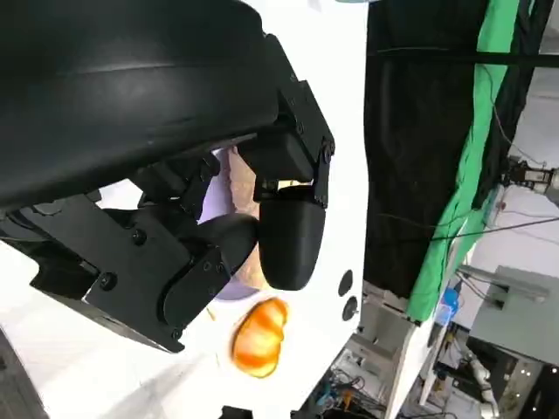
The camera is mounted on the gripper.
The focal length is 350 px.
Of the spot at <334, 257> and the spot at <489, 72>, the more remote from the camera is the spot at <489, 72>.
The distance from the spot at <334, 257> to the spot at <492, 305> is 96.3 cm.
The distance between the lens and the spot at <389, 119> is 86.0 cm.
